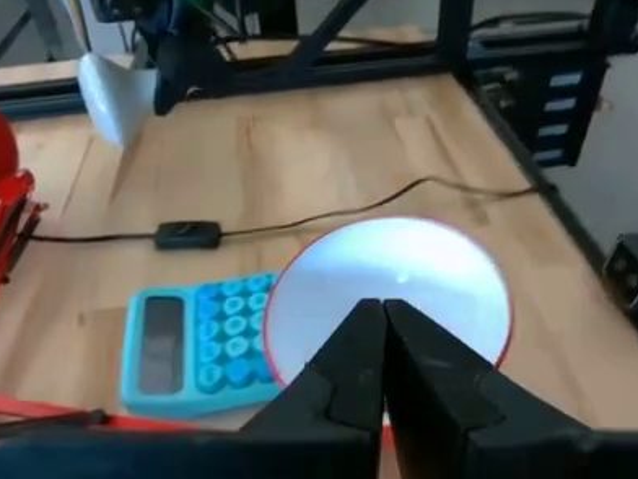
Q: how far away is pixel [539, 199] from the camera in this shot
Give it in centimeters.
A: 52.1 cm
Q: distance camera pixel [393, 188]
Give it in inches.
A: 21.6 in
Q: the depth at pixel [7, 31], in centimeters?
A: 265.1 cm
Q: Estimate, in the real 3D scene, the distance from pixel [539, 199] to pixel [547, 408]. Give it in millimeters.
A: 502 mm
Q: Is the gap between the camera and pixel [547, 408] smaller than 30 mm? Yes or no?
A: no
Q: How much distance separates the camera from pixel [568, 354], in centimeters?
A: 38.7 cm
